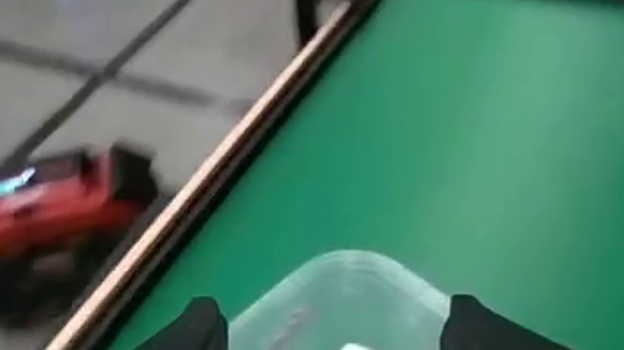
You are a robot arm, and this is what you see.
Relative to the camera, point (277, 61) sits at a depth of 2.2 m.
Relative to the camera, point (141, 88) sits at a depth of 2.2 m.
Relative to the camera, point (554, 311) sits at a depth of 0.4 m.
